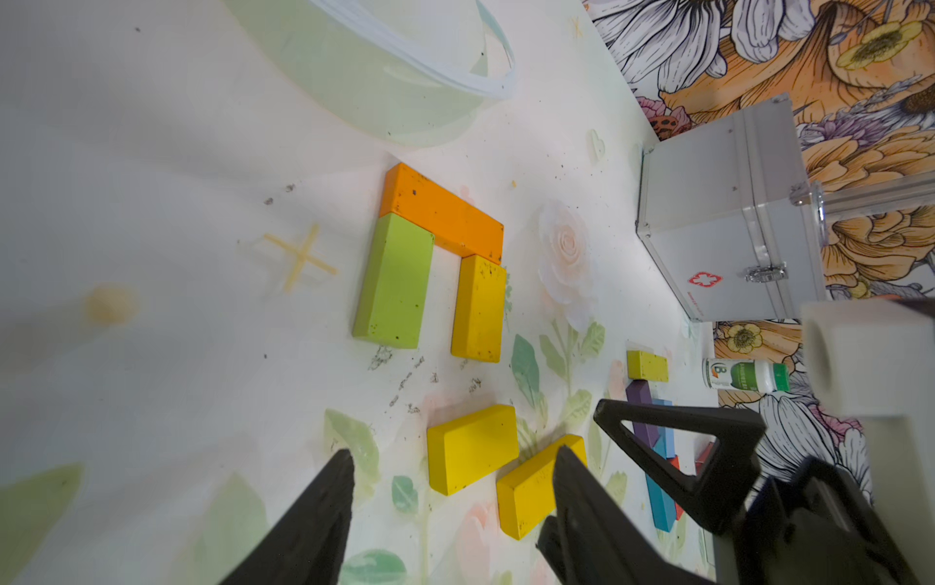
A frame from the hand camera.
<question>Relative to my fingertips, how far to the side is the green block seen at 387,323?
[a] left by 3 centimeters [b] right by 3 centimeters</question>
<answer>a</answer>
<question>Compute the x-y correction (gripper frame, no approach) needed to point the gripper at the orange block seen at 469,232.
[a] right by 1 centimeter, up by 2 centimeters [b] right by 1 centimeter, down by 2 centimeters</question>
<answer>a</answer>
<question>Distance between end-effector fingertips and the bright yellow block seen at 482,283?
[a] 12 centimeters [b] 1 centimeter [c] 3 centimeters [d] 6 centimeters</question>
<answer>a</answer>
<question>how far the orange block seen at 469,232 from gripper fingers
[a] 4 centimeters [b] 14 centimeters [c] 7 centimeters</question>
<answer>b</answer>
